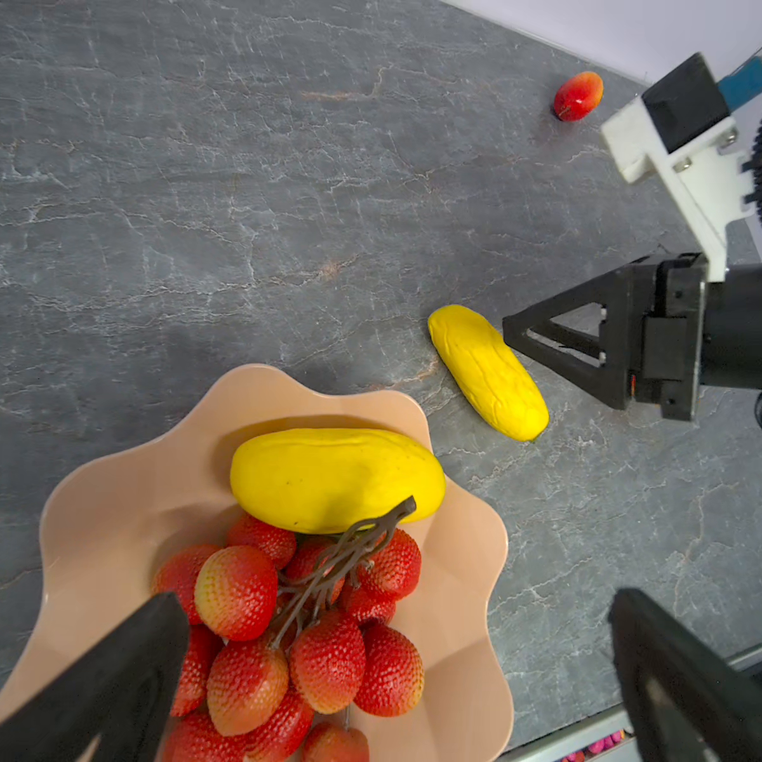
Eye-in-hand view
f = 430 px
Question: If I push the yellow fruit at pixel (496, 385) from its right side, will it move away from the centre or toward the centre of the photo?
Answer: toward the centre

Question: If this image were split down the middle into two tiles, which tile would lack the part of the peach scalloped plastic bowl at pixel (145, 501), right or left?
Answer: right

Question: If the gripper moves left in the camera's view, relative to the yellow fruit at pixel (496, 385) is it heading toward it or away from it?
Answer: away from it

